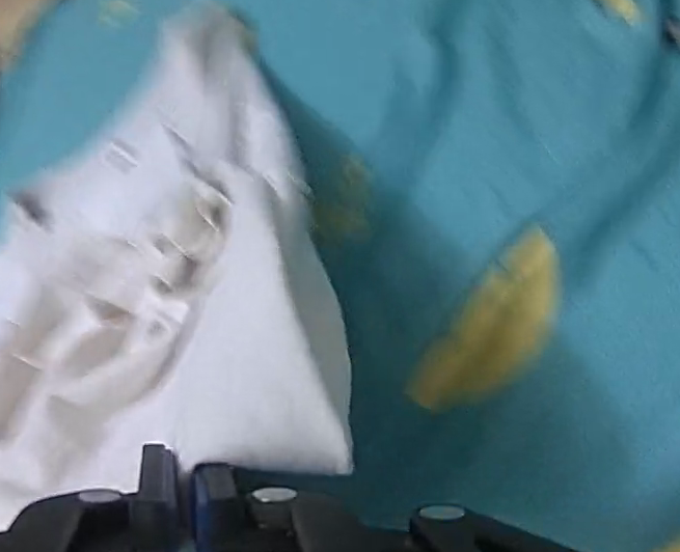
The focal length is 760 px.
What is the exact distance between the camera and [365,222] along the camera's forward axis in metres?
0.325

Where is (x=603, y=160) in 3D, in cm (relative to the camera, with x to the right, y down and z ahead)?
(9.9, -4.2, 27.2)

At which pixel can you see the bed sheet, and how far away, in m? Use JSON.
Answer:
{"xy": [627, 255], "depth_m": 0.250}

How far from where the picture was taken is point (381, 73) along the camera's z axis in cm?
36.6

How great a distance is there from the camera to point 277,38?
1.449 feet

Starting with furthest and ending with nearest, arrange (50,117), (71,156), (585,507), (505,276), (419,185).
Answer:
(50,117)
(71,156)
(419,185)
(505,276)
(585,507)

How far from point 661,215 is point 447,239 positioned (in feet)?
0.276

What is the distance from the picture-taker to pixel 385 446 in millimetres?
262

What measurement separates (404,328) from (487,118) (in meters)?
0.099

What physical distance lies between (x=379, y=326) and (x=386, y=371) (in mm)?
21

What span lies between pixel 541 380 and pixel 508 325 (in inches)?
0.95

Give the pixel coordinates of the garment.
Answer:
(214, 318)

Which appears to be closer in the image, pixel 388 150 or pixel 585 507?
pixel 585 507

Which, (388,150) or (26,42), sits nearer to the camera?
(388,150)

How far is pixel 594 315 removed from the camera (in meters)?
0.245

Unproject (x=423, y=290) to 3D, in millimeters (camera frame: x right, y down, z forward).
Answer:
(31, 5, 289)

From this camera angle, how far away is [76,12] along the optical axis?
27.46 inches

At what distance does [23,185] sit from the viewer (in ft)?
1.924

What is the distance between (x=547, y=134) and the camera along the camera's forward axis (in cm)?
29.5
